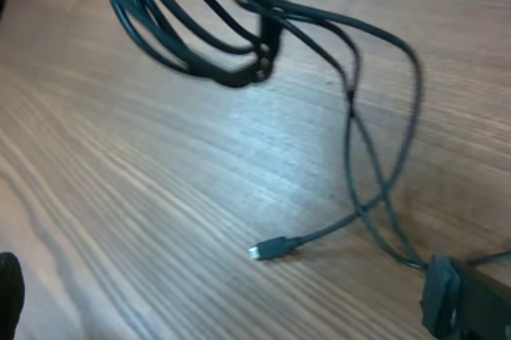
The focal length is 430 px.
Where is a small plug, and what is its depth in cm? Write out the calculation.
Location: (276, 247)
Opposite edges: (249, 255), (301, 242)
Apparent size = √((301 − 249)² + (255 − 242)²) = 54 px
Actual size ≈ 3.9 cm
Depth = focal length × actual size ÷ apparent size = 430 × 3.9 ÷ 54 = 31.1 cm
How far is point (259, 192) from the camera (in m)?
0.326
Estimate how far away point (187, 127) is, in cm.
39.4
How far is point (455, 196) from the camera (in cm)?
25.9
